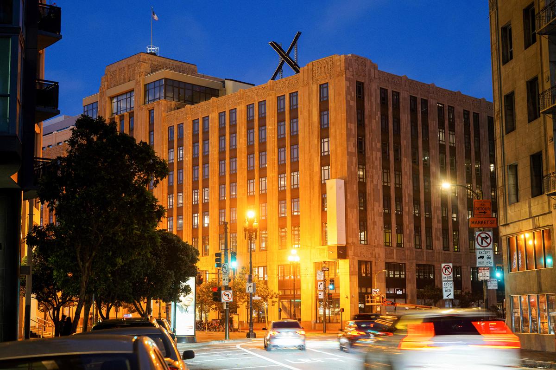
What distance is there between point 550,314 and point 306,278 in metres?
47.6

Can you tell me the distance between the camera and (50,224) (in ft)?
88.7

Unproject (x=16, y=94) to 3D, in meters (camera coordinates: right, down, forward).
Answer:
(-8.40, -2.92, 22.70)

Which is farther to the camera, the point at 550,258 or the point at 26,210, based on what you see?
the point at 26,210

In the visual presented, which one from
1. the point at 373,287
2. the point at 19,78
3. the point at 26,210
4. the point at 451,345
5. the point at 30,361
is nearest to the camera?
the point at 30,361

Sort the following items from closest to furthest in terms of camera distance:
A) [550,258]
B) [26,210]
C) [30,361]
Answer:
[30,361]
[550,258]
[26,210]

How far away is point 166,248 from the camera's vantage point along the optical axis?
5072 cm

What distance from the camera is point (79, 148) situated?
2772 centimetres

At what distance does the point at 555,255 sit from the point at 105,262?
2001cm

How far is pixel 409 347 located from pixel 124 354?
383 inches

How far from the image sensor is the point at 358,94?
79.7 metres

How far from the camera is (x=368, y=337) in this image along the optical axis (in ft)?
112

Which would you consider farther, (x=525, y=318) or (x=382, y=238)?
(x=382, y=238)

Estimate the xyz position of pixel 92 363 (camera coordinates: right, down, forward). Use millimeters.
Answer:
(-1273, 1224, 4852)

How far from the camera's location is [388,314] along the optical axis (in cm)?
2573

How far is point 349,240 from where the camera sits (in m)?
76.1

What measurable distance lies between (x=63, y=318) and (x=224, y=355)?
13027 mm

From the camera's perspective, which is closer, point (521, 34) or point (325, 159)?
point (521, 34)

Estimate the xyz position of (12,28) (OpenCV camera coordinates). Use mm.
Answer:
(-8505, -4998, 22578)

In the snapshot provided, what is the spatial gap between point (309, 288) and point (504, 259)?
138 ft

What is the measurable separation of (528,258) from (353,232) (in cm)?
4126

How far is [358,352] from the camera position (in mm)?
32438

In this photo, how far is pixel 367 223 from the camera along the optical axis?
78.6 meters
